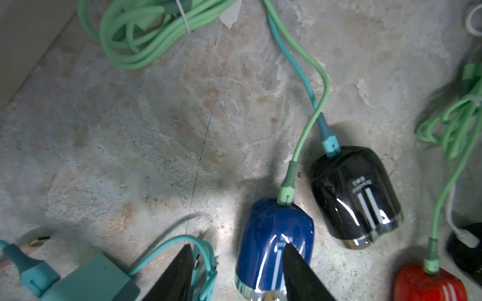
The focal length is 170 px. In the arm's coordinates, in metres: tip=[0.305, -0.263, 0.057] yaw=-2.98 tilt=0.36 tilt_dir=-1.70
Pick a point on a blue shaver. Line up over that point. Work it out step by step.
Blue shaver: at (272, 234)
Where the gripper would land: (231, 208)
Offset right in the picture ≈ 0.028 m
Offset up in the picture ≈ -0.009 m
Picture right, in the arm's axes = (cos(yaw), sin(yaw)) = (cos(-2.98), sin(-2.98)) = (-0.987, -0.161)
Picture up, in the arm's axes = (-sin(yaw), cos(yaw)) = (0.161, -0.987)
Move = offset right × picture right + offset up × picture up = 0.028 × (-0.987, -0.161) + (-0.009) × (0.161, -0.987) = (-0.029, 0.004) m
Target = tip + move = (0.305, -0.263) + (-0.029, 0.004) = (0.276, -0.259) m
Length of the move = √((-0.029)² + 0.004²) = 0.029 m
Lined up before the move (within 0.02 m)? 0.029 ≥ 0.02, so no
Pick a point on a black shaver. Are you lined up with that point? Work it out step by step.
Black shaver: at (352, 193)
Where the gripper would land: (231, 208)
Offset right in the picture ≈ 0.087 m
Offset up in the picture ≈ 0.019 m
Picture right, in the arm's axes = (cos(yaw), sin(yaw)) = (cos(-2.98), sin(-2.98)) = (-0.987, -0.161)
Picture up, in the arm's axes = (-sin(yaw), cos(yaw)) = (0.161, -0.987)
Move = offset right × picture right + offset up × picture up = 0.087 × (-0.987, -0.161) + 0.019 × (0.161, -0.987) = (-0.083, -0.033) m
Target = tip + move = (0.305, -0.263) + (-0.083, -0.033) = (0.222, -0.296) m
Length of the move = √((-0.083)² + (-0.033)²) = 0.089 m
Lined up (within 0.02 m)? 0.089 ≥ 0.02, so no
